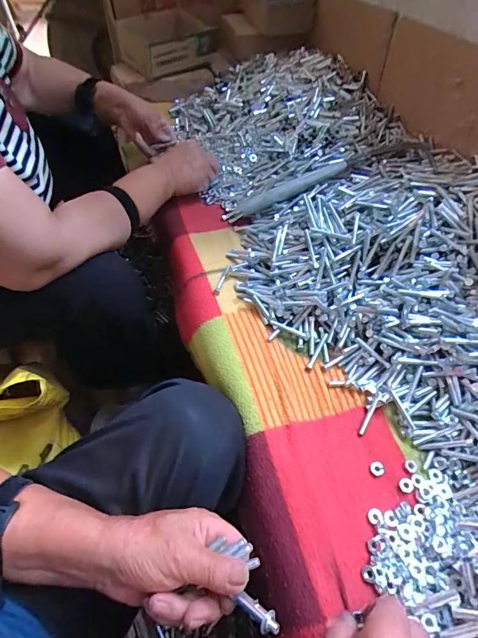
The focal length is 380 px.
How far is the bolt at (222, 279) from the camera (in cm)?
57.8
